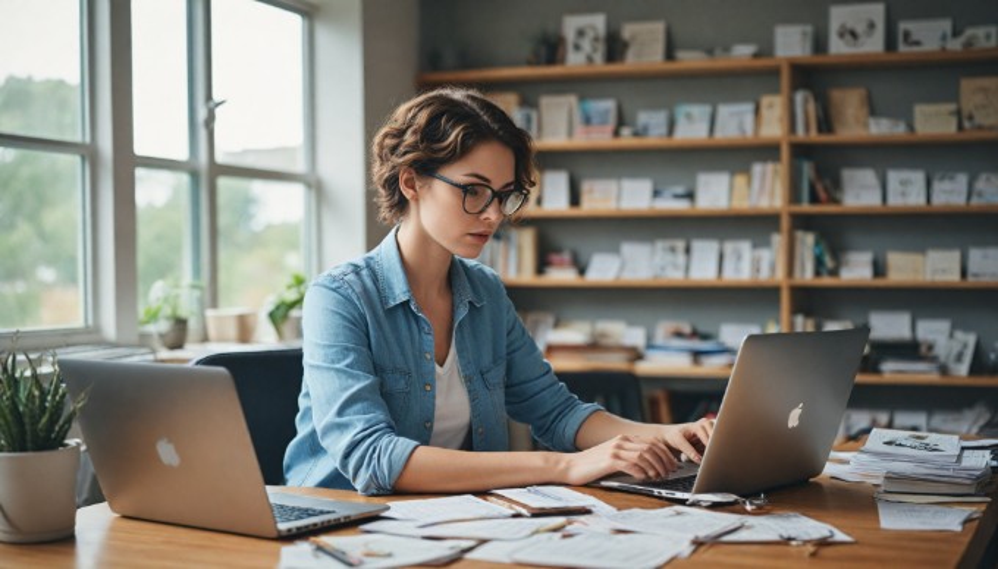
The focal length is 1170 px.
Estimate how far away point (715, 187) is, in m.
5.27
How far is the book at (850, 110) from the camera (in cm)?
512.9
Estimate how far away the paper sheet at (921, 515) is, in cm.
173.8
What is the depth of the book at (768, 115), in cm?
514.5
